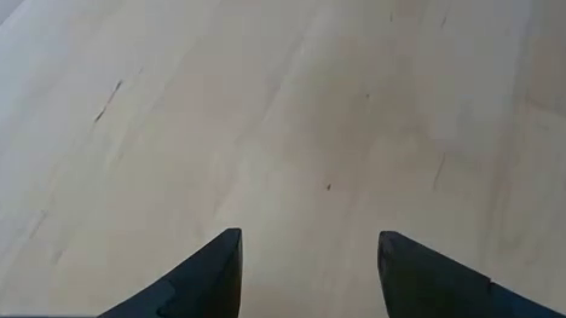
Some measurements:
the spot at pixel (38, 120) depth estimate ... 16 cm
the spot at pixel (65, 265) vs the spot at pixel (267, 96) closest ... the spot at pixel (65, 265)
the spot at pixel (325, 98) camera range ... 17 cm
